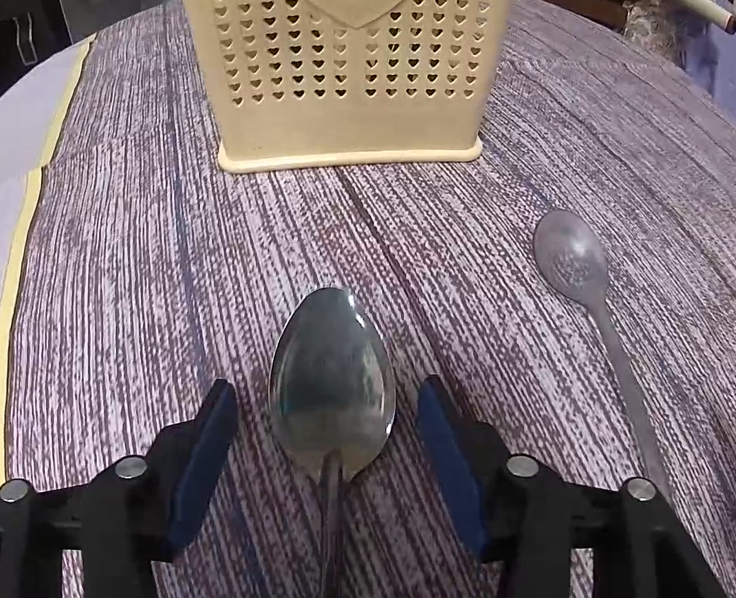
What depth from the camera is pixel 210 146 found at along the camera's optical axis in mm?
200

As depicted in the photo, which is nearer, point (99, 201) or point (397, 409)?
point (397, 409)

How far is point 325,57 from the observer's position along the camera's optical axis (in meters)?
0.147

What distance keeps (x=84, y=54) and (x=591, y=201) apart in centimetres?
45.4

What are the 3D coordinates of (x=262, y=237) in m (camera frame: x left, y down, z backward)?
(0.042, -0.025, -0.165)

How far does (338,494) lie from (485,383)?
0.058 meters

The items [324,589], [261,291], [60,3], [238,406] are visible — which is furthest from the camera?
[60,3]

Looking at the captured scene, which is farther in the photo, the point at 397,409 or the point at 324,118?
the point at 324,118

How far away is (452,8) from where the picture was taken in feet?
0.439

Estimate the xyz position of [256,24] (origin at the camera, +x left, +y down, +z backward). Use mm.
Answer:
(40, -102, -129)

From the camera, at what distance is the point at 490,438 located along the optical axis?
0.091 metres

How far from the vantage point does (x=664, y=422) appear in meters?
0.123

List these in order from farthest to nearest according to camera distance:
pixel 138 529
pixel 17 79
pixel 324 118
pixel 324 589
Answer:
1. pixel 17 79
2. pixel 324 118
3. pixel 324 589
4. pixel 138 529

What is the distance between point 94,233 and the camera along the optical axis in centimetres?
16.3

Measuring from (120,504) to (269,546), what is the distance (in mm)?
54

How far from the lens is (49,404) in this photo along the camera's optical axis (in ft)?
0.380

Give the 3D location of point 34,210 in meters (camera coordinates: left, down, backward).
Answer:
(0.180, -0.046, -0.172)

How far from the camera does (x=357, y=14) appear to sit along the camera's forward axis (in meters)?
0.131

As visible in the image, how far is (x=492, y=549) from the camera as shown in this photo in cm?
6.6

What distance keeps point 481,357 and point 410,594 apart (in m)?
0.079

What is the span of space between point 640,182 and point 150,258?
0.847 ft

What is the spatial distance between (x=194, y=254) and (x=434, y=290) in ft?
0.309

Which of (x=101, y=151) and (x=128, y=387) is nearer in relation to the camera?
(x=128, y=387)
